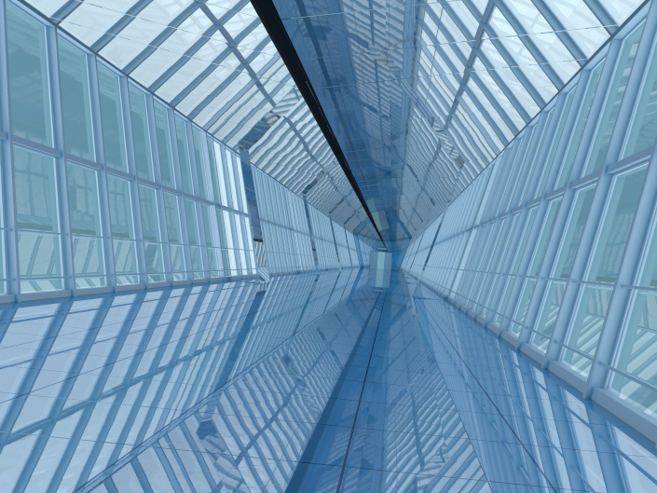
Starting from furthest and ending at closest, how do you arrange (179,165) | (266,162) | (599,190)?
(266,162)
(179,165)
(599,190)

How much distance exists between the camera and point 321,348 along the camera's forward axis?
31.1ft

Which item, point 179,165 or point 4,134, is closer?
point 4,134

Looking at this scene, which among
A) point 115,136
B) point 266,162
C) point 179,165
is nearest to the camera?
point 179,165

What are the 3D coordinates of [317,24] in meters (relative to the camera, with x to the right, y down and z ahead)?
(-0.16, -2.61, 9.35)

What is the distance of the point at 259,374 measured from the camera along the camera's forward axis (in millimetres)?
7131

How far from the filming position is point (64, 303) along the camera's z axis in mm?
12383

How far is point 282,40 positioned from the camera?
10.5 m

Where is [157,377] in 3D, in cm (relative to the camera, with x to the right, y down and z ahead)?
(-125, 90, 651)

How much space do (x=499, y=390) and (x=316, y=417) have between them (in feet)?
7.93

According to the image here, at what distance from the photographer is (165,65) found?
14.9 meters

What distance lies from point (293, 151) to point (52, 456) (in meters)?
20.2

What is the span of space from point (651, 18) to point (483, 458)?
6.74 m

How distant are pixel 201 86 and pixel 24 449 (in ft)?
41.6

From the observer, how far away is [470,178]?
2580 centimetres

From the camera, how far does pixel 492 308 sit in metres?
15.3

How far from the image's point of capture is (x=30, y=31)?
36.9 metres

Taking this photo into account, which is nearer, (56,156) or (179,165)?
(56,156)

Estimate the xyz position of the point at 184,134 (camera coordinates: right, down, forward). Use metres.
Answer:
(-7.09, -5.36, 39.35)

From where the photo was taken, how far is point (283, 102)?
15.1 meters

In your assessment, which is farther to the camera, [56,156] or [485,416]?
[56,156]

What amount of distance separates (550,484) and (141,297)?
11489 millimetres

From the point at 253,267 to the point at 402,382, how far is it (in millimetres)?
19185
